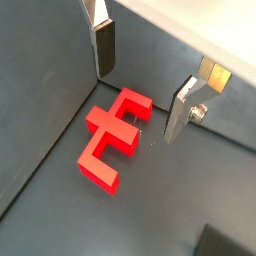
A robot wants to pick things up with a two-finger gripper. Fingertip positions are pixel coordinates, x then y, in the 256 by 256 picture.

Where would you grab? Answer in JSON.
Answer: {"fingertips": [[85, 125], [106, 152]]}

